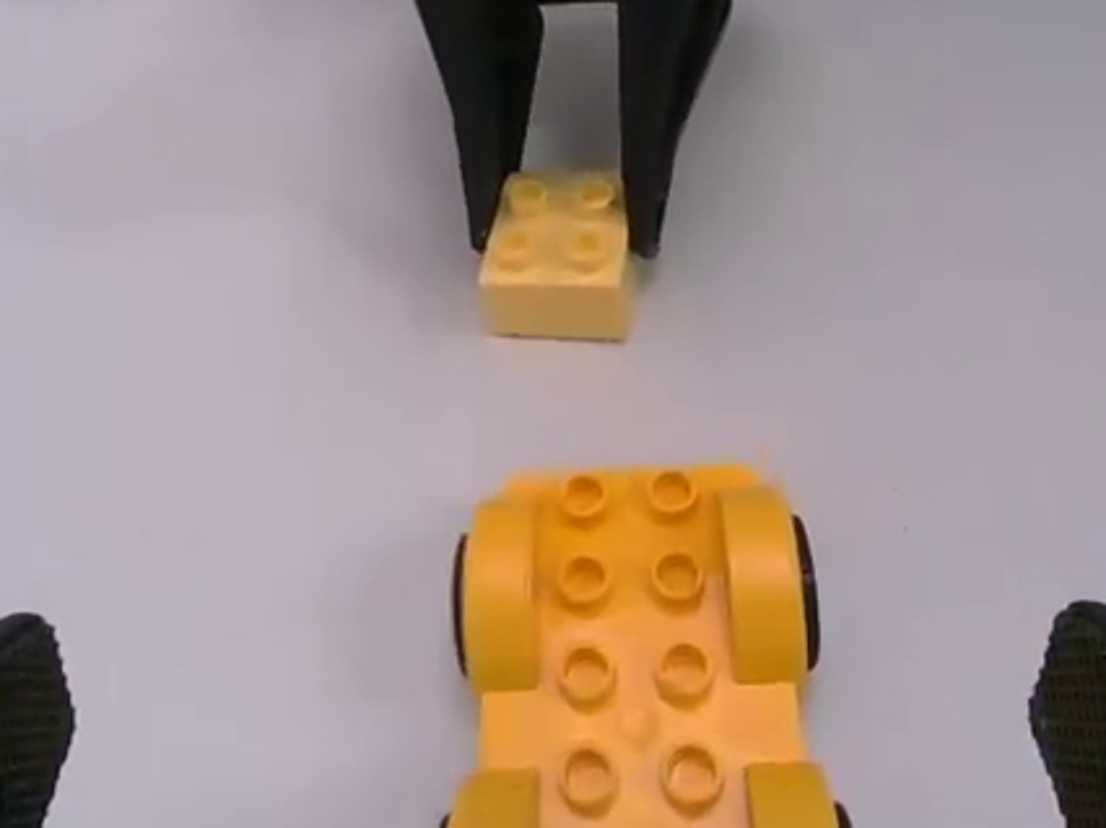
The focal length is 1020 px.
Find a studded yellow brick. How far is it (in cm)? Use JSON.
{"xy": [559, 276], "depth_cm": 22.5}
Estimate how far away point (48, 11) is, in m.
0.359
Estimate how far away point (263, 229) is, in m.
0.273
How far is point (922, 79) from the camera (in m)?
0.281
